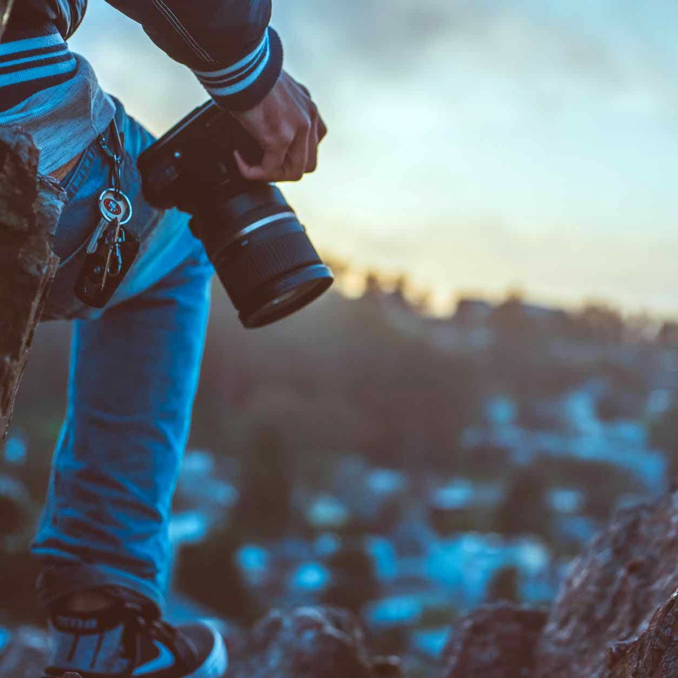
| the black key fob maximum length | 7.0 cm. |
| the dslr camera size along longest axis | 19.8 cm. |
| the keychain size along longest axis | 15.8 cm. |
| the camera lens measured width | 8.8 cm. |
